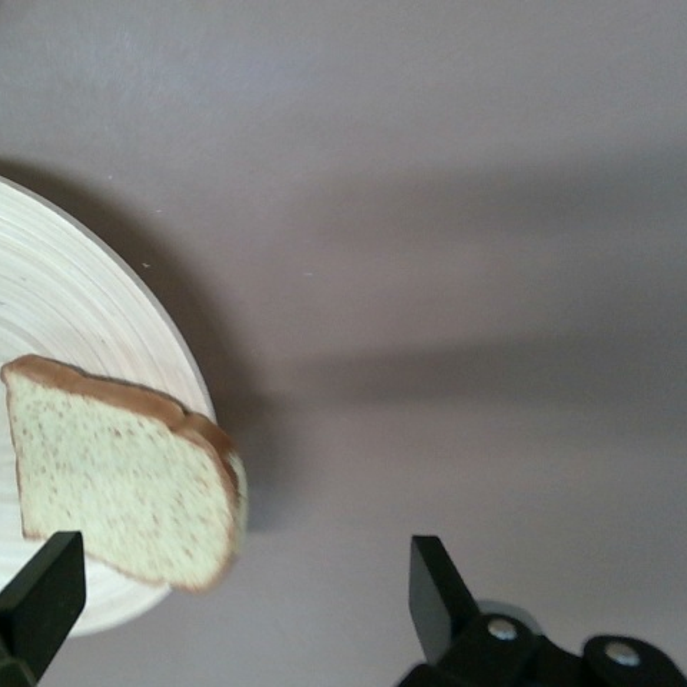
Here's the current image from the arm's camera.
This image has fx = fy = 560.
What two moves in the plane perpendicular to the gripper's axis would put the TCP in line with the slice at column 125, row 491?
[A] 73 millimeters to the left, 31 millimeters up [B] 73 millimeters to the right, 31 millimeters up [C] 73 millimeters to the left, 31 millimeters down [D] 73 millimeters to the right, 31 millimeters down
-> C
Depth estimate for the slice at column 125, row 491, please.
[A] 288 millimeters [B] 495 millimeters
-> A
